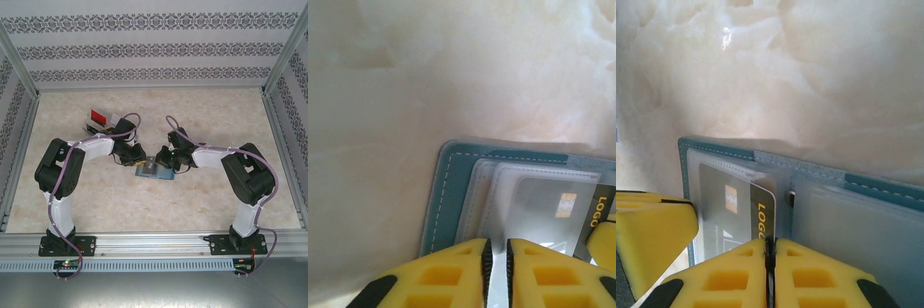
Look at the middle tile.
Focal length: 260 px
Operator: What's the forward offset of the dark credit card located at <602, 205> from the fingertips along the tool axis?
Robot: 28 mm.
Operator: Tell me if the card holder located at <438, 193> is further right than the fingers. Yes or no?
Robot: No.
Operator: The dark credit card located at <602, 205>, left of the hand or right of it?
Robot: Right.
